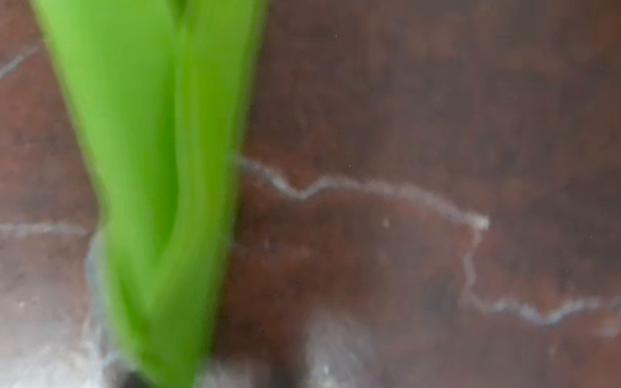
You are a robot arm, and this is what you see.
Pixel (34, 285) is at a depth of 9.1 cm.
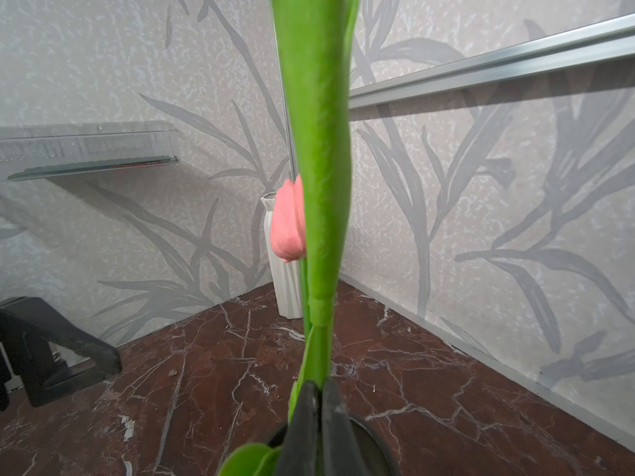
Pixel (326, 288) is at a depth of 7.9 cm.
